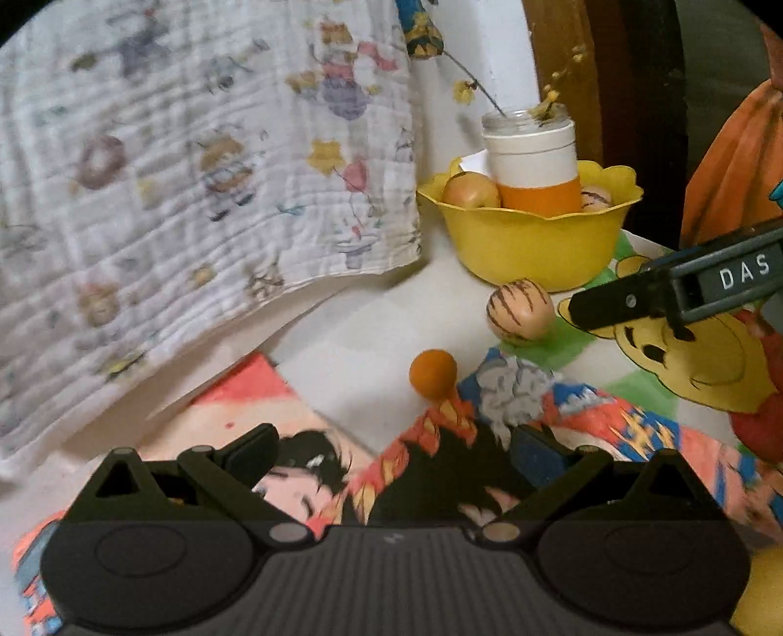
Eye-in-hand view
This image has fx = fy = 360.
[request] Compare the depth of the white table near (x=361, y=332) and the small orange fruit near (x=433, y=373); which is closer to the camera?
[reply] The small orange fruit is closest.
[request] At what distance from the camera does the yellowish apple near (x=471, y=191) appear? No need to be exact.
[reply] About 30 centimeters.
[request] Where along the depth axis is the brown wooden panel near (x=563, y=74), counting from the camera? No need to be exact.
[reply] Somewhere near 30 centimeters.
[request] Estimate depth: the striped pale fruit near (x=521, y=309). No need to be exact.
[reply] 25 centimeters, roughly.
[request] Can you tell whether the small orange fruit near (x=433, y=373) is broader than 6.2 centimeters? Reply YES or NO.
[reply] NO
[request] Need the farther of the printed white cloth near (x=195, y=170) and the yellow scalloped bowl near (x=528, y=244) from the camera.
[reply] I'd go with the yellow scalloped bowl.
